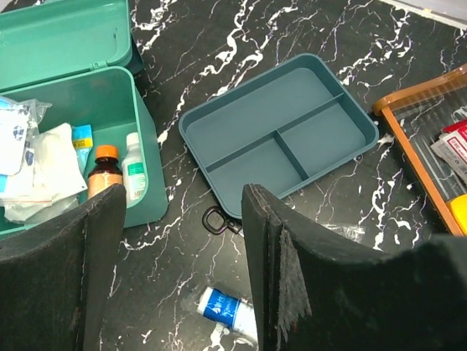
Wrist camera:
> Suppose the blue label seen at [221, 308] is dragged straight away from the green label seen at [136, 168]. Which way does it move in the camera's view, right or left?
Right.
> In a selfie-style mirrored version of this photo, is the green label seen at [136, 168] on the left side?
No.
